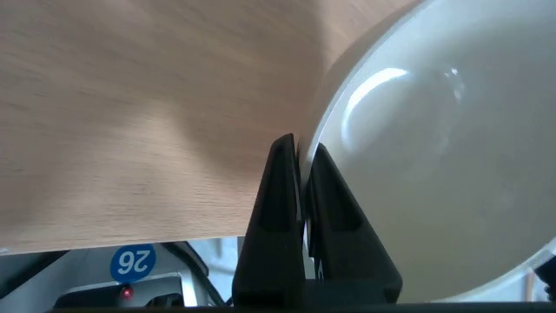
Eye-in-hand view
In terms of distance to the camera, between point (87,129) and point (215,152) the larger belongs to point (215,152).
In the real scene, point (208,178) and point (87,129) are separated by 5.6 centimeters, point to point.
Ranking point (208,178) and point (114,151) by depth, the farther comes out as point (208,178).
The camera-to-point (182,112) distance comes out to 12.5 centimeters.
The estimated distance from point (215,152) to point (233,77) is 3.8 centimeters.
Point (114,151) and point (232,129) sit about 5.5 centimeters from each other.
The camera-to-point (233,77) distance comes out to 13.9 centimeters.
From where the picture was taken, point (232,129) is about 14.4 centimeters away.
